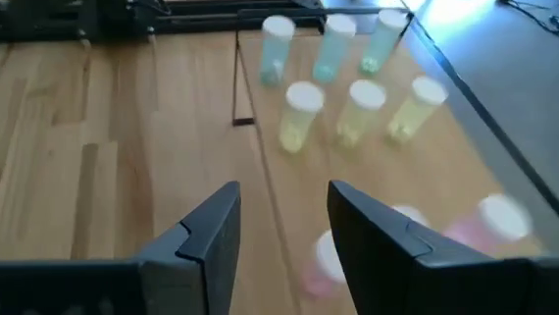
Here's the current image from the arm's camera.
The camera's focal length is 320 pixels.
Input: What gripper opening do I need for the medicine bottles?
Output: ~2.3 centimetres.
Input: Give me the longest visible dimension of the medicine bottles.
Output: ~5.3 centimetres.
